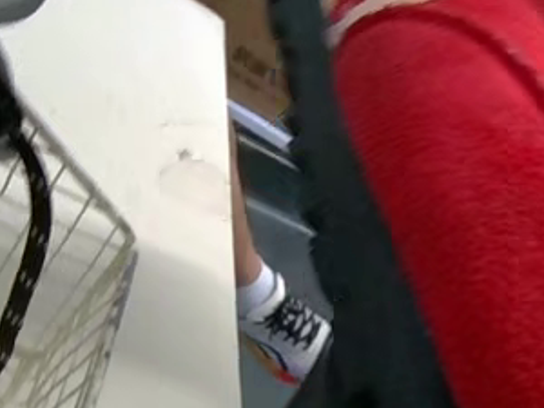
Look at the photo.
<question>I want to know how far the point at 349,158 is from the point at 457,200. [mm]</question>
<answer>16 millimeters.</answer>
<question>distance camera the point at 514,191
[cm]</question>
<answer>6.5 centimeters.</answer>
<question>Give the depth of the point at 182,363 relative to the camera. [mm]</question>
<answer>400 millimeters.</answer>
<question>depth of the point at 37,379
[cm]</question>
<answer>33.6 centimeters.</answer>
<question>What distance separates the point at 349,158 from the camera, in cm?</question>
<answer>7.8 centimeters.</answer>
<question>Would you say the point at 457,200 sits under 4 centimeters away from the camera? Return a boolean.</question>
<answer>False</answer>
